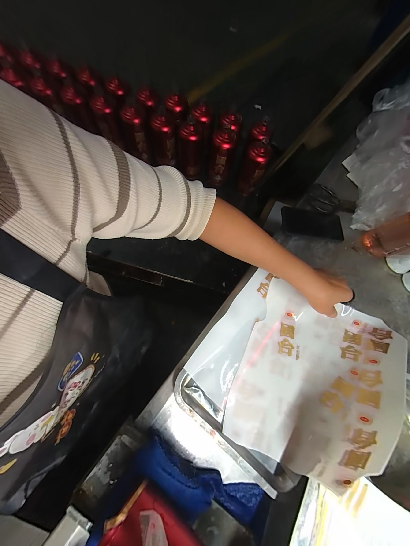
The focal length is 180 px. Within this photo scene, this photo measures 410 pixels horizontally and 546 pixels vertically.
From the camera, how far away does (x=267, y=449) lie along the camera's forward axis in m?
0.300

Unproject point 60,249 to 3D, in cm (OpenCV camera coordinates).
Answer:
(-13.2, -2.2, 16.4)

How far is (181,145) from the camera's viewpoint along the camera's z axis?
0.588 metres

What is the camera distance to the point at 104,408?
339mm

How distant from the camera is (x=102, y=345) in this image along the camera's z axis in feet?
0.901

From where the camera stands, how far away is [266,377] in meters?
0.334

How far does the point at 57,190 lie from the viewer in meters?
0.138

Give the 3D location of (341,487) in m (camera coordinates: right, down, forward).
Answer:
(0.165, 0.259, 0.216)

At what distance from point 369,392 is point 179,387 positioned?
30.9 centimetres

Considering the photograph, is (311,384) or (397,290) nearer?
(311,384)

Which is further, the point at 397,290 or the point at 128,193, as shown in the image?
the point at 397,290

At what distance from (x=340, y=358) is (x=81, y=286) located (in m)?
0.461

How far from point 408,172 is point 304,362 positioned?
0.470 m

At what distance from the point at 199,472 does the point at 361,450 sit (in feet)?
0.764

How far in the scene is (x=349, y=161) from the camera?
1.819 ft

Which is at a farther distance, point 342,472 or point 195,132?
point 195,132

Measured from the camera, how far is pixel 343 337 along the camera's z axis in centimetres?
37.3

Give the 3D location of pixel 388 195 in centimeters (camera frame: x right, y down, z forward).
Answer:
(42.8, -18.1, 41.7)

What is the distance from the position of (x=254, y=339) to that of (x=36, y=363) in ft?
1.054

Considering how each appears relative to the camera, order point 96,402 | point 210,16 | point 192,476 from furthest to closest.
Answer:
1. point 96,402
2. point 192,476
3. point 210,16

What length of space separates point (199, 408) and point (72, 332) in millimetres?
235

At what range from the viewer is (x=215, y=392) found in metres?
0.316

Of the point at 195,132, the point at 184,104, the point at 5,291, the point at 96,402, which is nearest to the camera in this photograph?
the point at 5,291
